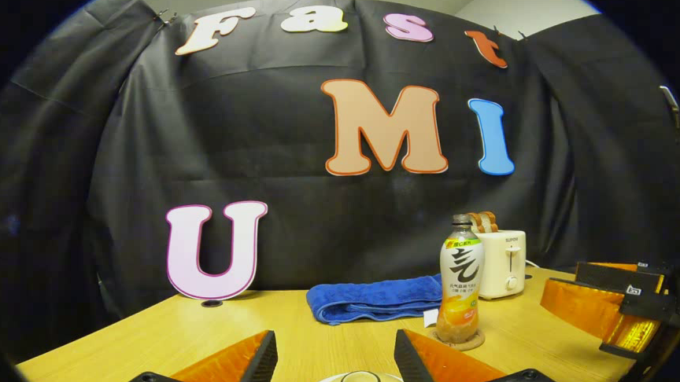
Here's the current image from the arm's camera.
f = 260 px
At what distance from the camera does the spot at pixel (323, 288) appear? Roughly is fine. Spell it out.
Twenty inches
Which of the spot at pixel (481, 76) and the spot at pixel (249, 252) is the camera farther from?
The spot at pixel (481, 76)
how far away is the spot at pixel (191, 290) from the camera in this shot
Roughly is fine. Spell it out.
Twenty inches
Find the distance between the spot at pixel (323, 288) and the spot at pixel (179, 276). Roughly is fine. Spell it out.
Fifteen inches
